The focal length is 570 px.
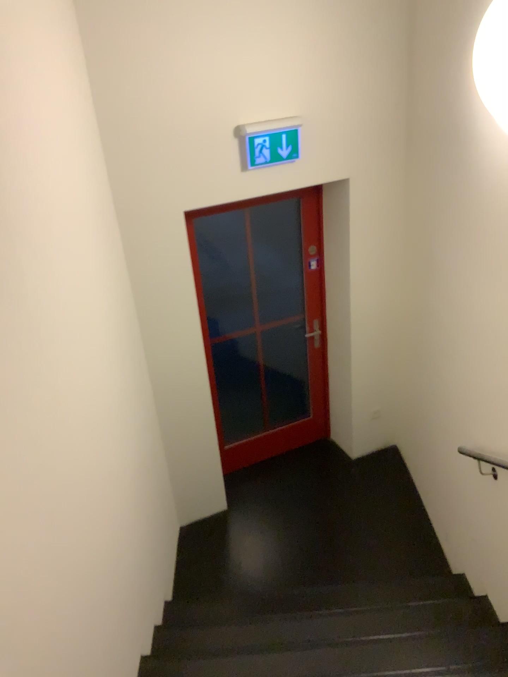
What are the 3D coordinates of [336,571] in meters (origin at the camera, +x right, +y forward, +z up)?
(0.49, 3.32, -1.40)

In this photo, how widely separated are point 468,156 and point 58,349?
1860 mm

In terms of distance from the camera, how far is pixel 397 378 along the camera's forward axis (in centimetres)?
402

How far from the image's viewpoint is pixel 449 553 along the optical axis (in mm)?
3240

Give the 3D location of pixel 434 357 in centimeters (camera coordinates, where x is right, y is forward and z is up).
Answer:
(102, 320, -15)

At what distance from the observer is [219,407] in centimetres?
434

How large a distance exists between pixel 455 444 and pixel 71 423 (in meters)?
1.98

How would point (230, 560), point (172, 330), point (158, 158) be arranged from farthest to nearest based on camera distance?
point (230, 560), point (172, 330), point (158, 158)

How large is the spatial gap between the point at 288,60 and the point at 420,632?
112 inches

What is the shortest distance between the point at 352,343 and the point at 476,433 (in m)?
1.39

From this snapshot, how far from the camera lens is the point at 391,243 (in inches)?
142

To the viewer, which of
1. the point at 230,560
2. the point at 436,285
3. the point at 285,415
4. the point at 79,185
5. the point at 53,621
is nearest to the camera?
the point at 53,621

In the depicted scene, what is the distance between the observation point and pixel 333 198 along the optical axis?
11.3 ft

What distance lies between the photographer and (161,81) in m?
2.71

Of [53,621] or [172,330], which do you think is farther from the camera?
[172,330]

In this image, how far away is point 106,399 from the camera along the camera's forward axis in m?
2.35

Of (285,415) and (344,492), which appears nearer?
(344,492)

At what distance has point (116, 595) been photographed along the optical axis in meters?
2.22

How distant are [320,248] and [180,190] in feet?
3.59

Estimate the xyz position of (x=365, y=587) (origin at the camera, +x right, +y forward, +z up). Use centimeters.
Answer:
(61, 310, -140)

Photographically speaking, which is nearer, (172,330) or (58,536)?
(58,536)

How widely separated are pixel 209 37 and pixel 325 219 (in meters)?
1.28

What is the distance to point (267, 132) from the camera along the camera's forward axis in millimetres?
3010
